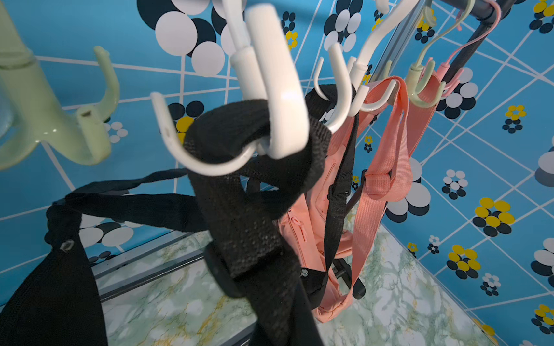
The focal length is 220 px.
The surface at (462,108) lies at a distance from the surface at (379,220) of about 45.0 cm.
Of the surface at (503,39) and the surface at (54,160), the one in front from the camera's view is the surface at (54,160).
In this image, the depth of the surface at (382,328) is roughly 55.3 cm.
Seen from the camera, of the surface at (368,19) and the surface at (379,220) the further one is the surface at (368,19).
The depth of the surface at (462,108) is 54.8 cm.
